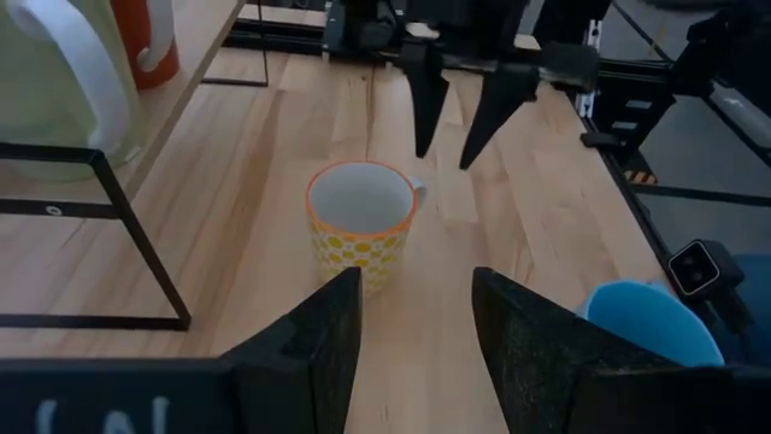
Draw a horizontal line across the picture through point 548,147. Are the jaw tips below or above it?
Below.
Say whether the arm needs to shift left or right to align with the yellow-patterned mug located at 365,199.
Left.
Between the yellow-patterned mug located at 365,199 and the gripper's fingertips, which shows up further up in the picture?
The yellow-patterned mug located at 365,199.
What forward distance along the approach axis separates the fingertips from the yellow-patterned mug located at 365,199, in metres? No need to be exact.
About 0.23 metres.
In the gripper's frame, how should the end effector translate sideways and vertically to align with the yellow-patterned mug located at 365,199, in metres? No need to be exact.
0.03 metres left; 0.04 metres down.
